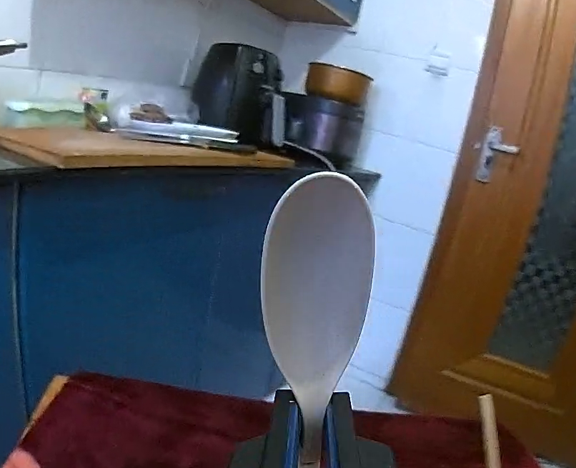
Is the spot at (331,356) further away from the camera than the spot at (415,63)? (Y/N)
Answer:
N
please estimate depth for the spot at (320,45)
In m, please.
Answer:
1.62
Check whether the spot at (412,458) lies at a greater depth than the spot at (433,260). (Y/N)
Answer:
N
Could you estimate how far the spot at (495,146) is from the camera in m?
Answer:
1.25
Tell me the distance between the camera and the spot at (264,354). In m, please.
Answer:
1.31
